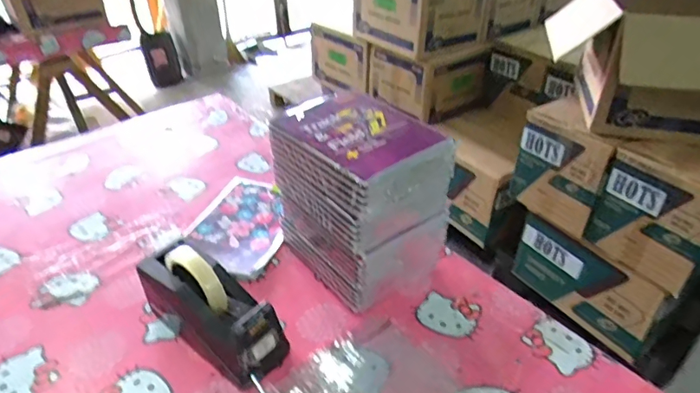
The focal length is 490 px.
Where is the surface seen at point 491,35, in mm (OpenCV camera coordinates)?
(594, -674, 2050)

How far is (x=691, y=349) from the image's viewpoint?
1309 mm

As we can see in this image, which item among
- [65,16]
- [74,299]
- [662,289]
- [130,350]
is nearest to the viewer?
[130,350]

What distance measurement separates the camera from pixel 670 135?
117.1cm

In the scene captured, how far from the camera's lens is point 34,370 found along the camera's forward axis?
607 millimetres

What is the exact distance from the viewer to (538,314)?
661 millimetres

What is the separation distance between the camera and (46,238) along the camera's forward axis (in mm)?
811

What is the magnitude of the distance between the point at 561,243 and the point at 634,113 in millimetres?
438

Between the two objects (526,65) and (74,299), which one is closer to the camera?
(74,299)

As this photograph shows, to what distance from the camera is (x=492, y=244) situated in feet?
5.83

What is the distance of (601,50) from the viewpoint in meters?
1.26

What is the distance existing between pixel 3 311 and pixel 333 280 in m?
0.46

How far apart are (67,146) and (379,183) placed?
875 mm

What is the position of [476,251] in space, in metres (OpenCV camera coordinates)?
(0.486, 0.211, 1.872)

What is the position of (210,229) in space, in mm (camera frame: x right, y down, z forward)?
(-232, 56, 814)

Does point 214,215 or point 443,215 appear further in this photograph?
point 214,215

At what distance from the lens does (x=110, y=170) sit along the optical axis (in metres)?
0.99

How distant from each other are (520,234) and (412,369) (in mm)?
1128

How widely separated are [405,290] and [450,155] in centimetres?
20.7

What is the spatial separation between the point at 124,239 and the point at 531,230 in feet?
3.92

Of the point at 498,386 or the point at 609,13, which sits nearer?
the point at 498,386

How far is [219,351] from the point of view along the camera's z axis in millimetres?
579

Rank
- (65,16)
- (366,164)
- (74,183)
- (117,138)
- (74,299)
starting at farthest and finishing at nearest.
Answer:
(65,16)
(117,138)
(74,183)
(74,299)
(366,164)
